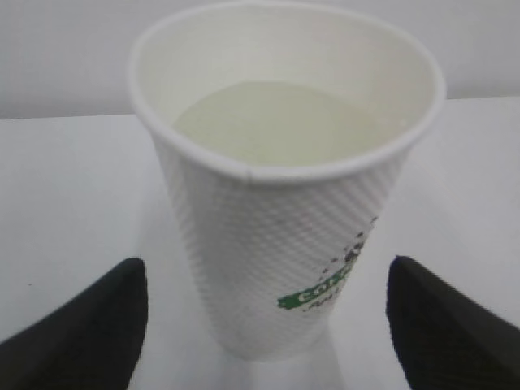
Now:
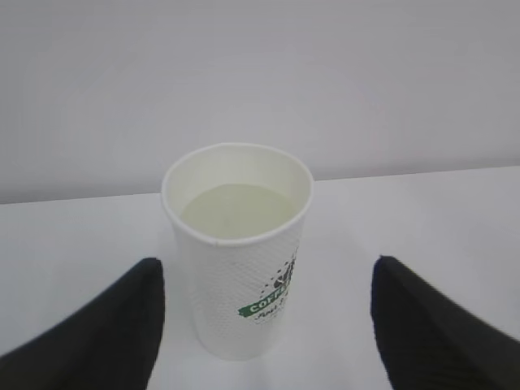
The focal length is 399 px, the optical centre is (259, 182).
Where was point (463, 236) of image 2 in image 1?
out of view
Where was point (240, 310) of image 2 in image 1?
[280, 300]
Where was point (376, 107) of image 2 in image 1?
[458, 0]
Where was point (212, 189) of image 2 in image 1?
[231, 90]
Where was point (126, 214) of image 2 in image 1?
[108, 141]
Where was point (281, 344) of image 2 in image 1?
[332, 337]
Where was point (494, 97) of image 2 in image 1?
out of view
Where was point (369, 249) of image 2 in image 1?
[447, 199]
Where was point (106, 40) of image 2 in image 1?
out of view
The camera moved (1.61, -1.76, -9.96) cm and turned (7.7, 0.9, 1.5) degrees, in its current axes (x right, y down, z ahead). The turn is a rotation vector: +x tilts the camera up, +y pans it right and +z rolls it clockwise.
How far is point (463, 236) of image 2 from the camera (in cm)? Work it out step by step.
Match in image 1: out of view, so can't triangulate
Depth by eye: about 35.4 cm
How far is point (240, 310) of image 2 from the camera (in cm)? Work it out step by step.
Match in image 1: (280, 300)
Lens distortion: small
Corrected for the turn = (280, 300) rotated by (-7.7, -0.9, -1.5) degrees = (279, 360)
Shift in y = 360 - 310 = 50 px
Pixels from centre = 360 - 182 = 178 px
Depth = (focal length * move down - pixels from centre * move ahead) / shift = (399 * (-1.76) - 178 * (-9.96)) / 50 = (-702.24 - (-1772.88)) / 50 = 1070.64 / 50 = 21.4 cm
